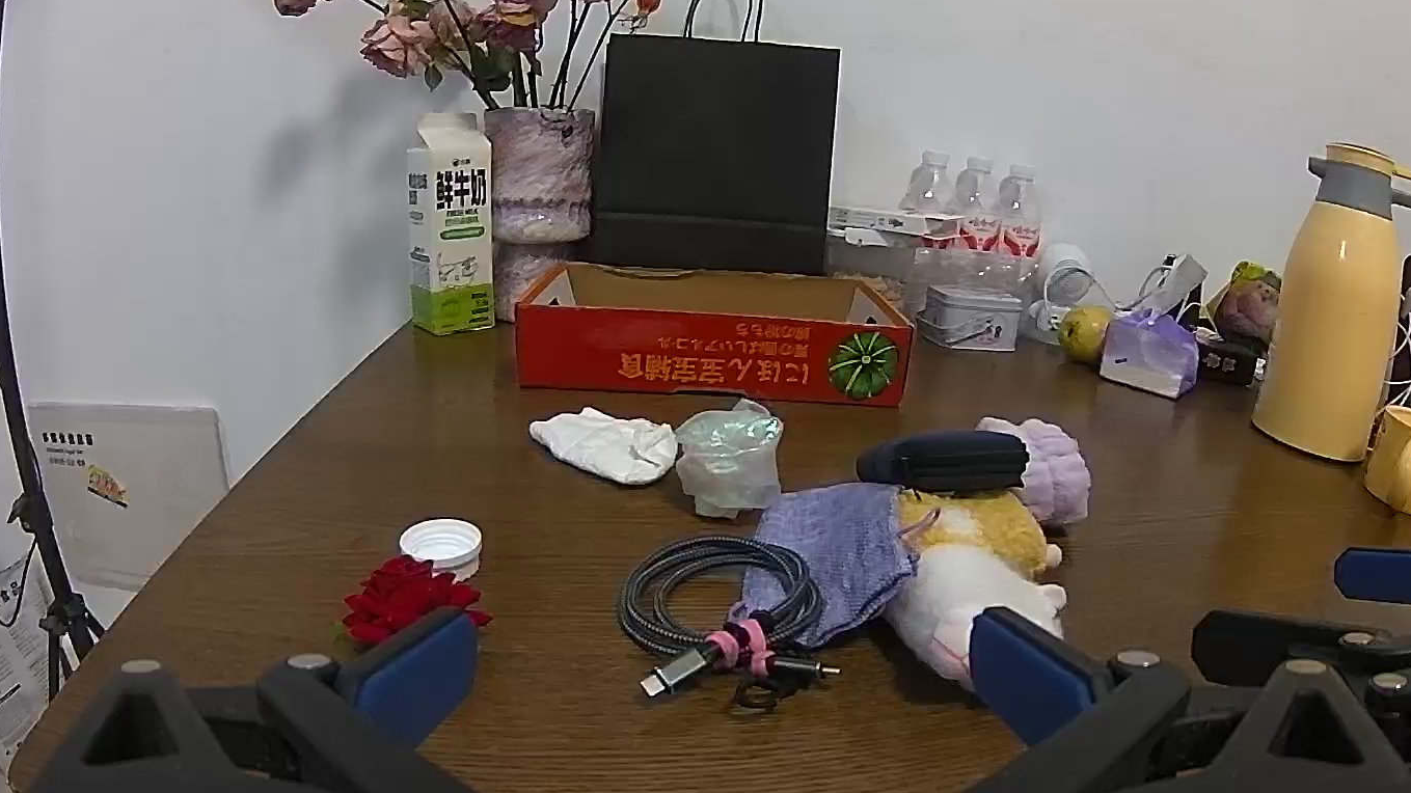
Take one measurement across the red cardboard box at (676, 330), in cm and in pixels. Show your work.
True size ≈ 32.3 cm
Edge pixels: (516, 322), (911, 344)
Size in the image = √((911 − 516)² + (344 − 322)²) = 396 px
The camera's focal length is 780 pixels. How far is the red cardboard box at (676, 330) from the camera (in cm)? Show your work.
Depth = focal length × true size / size in the image = 780 × 32.3 / 396 = 63.6 cm
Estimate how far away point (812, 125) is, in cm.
78.9
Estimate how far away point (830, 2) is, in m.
0.853
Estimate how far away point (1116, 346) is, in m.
0.786
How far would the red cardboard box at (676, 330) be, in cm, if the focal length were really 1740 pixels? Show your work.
Depth = focal length × true size / size in the image = 1740 × 32.3 / 396 = 141.9 cm
